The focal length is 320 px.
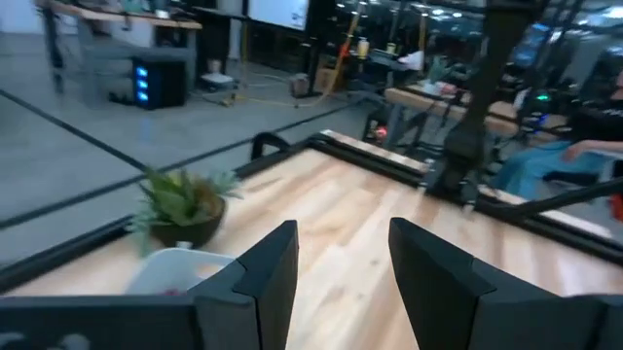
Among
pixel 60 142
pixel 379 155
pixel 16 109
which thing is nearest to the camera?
pixel 379 155

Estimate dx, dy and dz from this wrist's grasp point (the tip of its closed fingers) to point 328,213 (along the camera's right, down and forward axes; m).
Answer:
(0.015, 0.046, 0.473)

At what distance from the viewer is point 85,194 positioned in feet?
5.878

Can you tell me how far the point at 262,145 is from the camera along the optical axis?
2.542 feet

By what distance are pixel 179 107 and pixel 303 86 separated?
2.034 metres

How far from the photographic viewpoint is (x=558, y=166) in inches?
83.21

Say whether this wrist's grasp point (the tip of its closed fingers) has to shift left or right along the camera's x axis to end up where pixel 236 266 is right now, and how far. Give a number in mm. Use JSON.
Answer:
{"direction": "left", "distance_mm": 28}

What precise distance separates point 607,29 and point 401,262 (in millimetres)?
4711

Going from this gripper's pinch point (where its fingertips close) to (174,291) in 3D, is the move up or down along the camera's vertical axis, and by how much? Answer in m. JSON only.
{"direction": "down", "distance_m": 0.096}

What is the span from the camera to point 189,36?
3.393 meters

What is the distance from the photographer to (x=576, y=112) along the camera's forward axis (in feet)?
5.742

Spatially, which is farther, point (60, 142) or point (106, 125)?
point (106, 125)

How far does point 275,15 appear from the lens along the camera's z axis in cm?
458.7

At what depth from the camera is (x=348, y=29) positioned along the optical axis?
4.391 meters

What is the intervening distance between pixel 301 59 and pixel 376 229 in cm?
481.4

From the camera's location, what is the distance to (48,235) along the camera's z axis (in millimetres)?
1480

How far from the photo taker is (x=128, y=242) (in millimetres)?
419

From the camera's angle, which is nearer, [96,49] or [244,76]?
[96,49]

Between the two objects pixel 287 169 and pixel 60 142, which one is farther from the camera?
pixel 60 142

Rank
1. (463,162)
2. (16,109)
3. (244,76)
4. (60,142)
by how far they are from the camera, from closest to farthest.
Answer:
(463,162) < (60,142) < (16,109) < (244,76)

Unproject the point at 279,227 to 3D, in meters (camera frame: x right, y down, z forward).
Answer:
(-0.011, 0.015, 0.097)

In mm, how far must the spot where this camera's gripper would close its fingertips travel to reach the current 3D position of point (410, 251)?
28

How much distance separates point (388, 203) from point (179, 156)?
2.149m

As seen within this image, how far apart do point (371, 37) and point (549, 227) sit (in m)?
4.208

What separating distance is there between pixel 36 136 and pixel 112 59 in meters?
1.027

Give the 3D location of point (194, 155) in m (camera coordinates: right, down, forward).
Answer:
(-0.955, -0.182, 2.493)

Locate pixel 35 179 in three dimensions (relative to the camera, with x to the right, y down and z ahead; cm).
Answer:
(-164.2, 0.8, 183.3)
